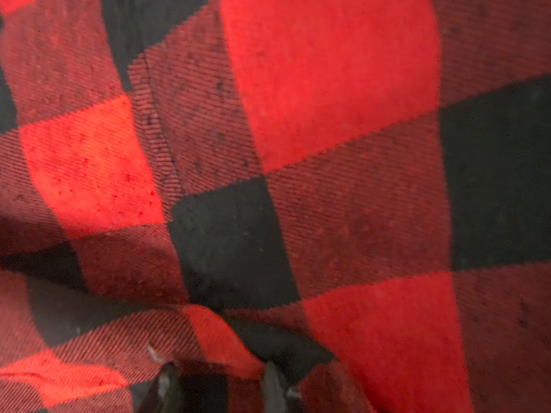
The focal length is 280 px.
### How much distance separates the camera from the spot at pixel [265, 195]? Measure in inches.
It's 3.5 in away.

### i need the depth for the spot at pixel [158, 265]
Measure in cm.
It's roughly 9.4 cm from the lens.

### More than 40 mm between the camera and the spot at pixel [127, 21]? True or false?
true

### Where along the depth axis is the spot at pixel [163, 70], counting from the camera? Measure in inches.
Depth: 3.2 in.

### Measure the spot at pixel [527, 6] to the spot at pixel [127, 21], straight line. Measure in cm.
About 9.8 cm.

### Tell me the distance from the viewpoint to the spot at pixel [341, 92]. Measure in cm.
Around 8.2 cm.

